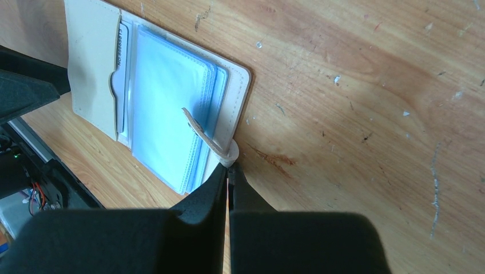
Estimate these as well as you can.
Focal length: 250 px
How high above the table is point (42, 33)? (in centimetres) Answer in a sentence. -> Relative to the table, the height of point (42, 33) is 0.0 centimetres.
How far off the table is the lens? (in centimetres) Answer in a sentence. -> The lens's height over the table is 11.1 centimetres.
